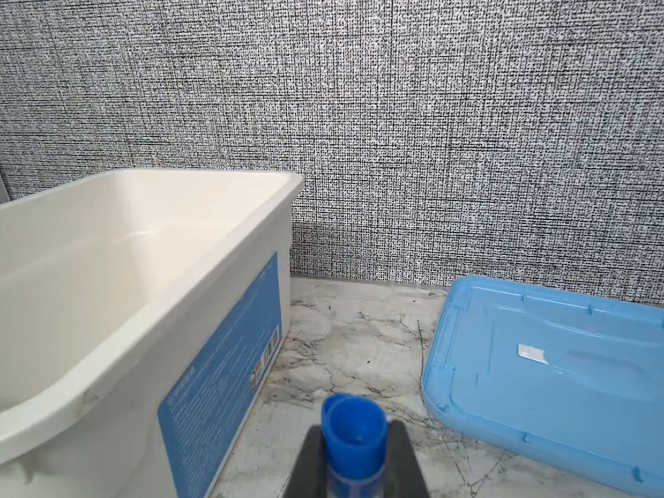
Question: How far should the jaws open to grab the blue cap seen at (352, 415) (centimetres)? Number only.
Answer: 1.5

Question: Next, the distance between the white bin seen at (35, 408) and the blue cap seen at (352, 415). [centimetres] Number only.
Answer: 10.4

